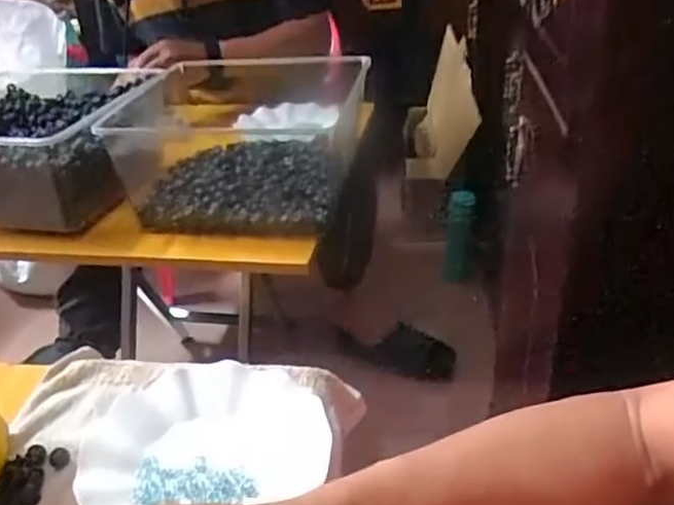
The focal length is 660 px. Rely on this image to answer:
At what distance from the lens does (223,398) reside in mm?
533

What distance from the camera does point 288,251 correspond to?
0.80 metres

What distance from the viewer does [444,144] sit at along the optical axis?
1817 millimetres

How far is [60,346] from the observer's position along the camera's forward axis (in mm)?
1191

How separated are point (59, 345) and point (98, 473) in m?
0.81

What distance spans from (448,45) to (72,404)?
4.757 ft

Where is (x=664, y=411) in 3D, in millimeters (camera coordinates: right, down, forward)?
(194, 97, 402)

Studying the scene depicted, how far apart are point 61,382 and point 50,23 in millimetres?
1173

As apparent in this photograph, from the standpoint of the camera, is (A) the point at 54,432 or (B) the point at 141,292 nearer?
(A) the point at 54,432

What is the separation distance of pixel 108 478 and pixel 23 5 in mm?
1320

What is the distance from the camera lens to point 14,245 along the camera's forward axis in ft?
2.67

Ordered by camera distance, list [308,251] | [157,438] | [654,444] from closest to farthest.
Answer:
[654,444]
[157,438]
[308,251]

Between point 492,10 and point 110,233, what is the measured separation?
93.1 centimetres

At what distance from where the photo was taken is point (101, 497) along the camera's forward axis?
43.3 centimetres

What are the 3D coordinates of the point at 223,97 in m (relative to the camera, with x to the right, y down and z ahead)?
(-0.203, -0.267, 1.163)

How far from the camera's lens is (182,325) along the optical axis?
1.42 meters

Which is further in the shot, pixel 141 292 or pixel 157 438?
pixel 141 292

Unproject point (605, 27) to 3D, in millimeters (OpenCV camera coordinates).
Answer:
(233, -196, 617)

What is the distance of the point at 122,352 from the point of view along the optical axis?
112.0 centimetres

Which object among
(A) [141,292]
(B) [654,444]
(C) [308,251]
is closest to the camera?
(B) [654,444]

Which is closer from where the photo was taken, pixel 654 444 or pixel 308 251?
pixel 654 444

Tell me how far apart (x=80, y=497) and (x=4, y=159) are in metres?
0.49

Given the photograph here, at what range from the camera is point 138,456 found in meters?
0.49
